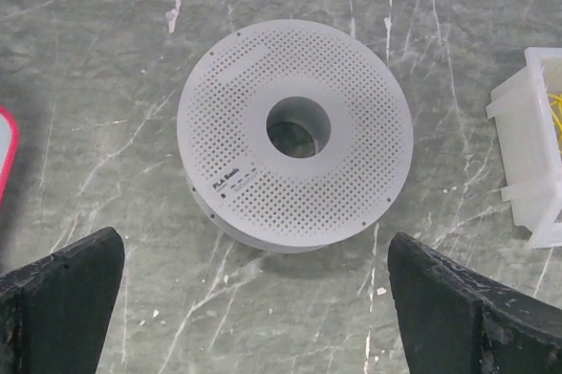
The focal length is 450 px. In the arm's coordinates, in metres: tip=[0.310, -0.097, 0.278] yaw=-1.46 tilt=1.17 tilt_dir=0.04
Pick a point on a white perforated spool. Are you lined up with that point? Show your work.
White perforated spool: at (290, 203)
Going straight down, the gripper lands at: (215, 284)
Gap right in the image ~ 0.054 m
Gap up in the image ~ 0.060 m
Image right, in the arm's axes = (cos(yaw), sin(yaw)) = (cos(-1.46), sin(-1.46)) = (0.111, -0.994)
Image up, in the arm's axes = (-sin(yaw), cos(yaw)) = (0.994, 0.111)
Move = gap right * image right + gap up * image up = 0.054 * (0.111, -0.994) + 0.060 * (0.994, 0.111) = (0.066, -0.047) m
New position = tip + move = (0.310, -0.097) + (0.066, -0.047) = (0.376, -0.144) m
Length of the move = sqrt(0.066**2 + (-0.047)**2) = 0.081 m
Lined up (within 0.02 m)? 0.081 >= 0.02, so no
